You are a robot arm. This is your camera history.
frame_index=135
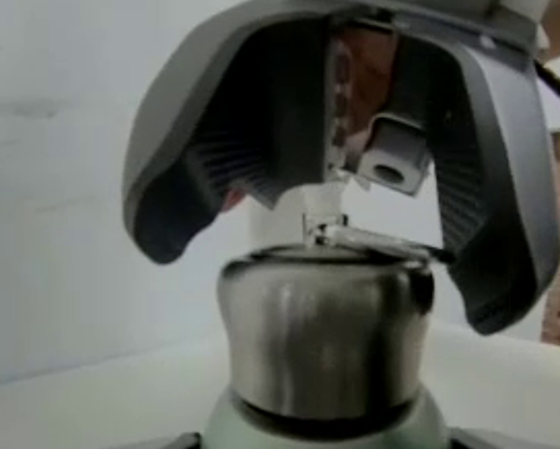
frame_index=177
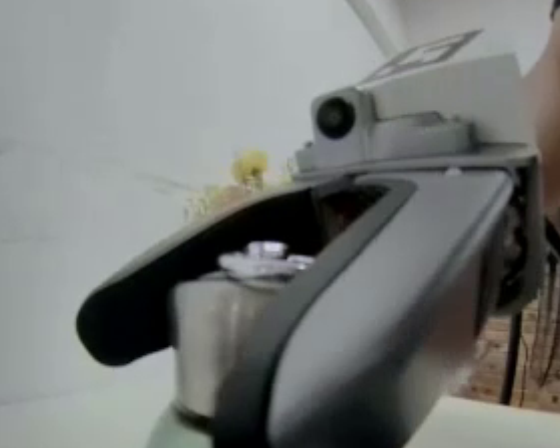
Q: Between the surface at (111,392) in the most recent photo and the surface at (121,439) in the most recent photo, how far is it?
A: Somewhere around 11.8 centimeters.
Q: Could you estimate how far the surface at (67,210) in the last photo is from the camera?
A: 32.6 centimeters or so.
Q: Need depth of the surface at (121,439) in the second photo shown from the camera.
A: I'd say 20.9 centimeters.
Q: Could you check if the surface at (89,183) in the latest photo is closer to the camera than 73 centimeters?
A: yes
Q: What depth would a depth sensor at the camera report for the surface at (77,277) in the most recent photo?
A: The camera is 32.0 centimeters from the surface at (77,277) in the most recent photo.
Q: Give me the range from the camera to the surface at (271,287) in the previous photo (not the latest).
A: About 7.9 centimeters.
